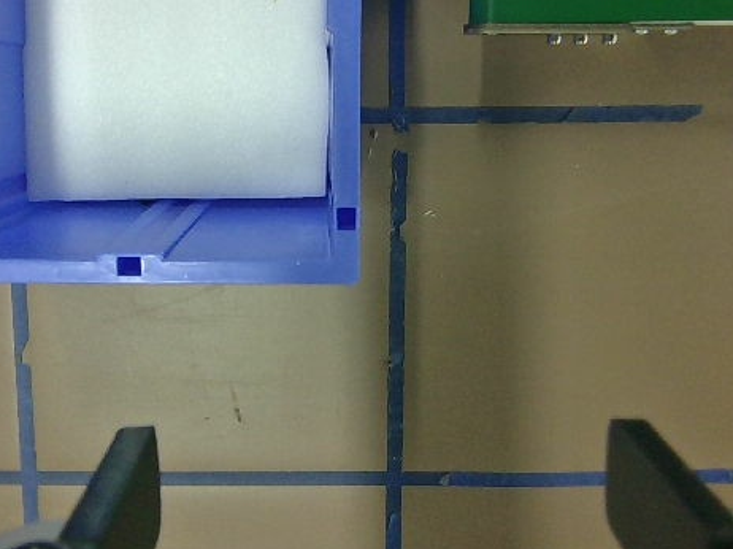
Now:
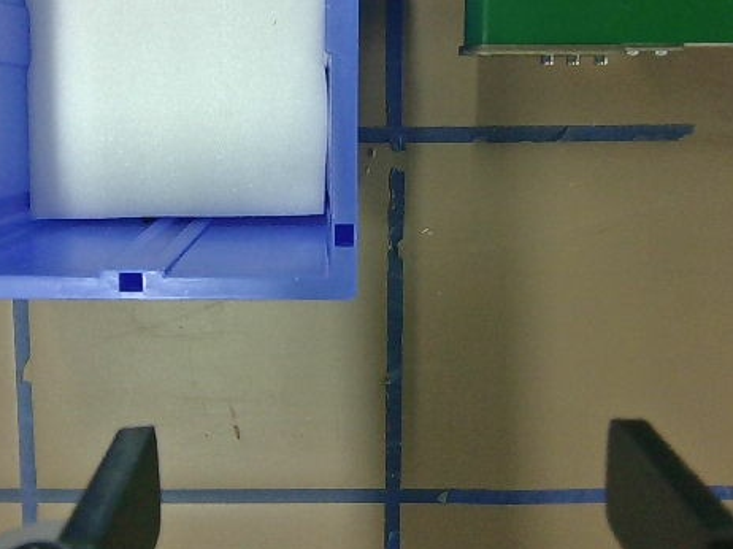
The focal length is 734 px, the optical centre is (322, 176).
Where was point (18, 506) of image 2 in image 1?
[18, 489]
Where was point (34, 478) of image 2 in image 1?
[34, 460]
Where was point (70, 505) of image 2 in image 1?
[70, 492]
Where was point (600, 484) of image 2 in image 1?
[602, 468]
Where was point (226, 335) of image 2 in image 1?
[226, 318]
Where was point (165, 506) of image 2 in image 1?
[167, 490]
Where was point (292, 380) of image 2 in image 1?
[293, 363]
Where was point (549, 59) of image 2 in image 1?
[556, 38]
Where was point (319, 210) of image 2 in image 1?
[321, 192]
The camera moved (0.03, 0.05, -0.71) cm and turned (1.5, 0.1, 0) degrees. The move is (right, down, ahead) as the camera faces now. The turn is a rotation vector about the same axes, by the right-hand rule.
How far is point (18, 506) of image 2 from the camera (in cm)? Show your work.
Same point in image 1: (18, 489)
Lens distortion: small
Without the rotation = (18, 489) rotated by (-1.5, -0.1, 0) degrees = (13, 512)
Shift in y = 512 - 506 = 6 px, too small to triangulate
Estimated depth: about 48.7 cm
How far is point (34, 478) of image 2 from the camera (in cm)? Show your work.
Same point in image 1: (34, 460)
Lens distortion: small
Without the rotation = (34, 460) rotated by (-1.5, -0.1, 0) degrees = (29, 483)
Shift in x = 29 - 34 = -5 px, too small to triangulate
Estimated depth: about 48.5 cm
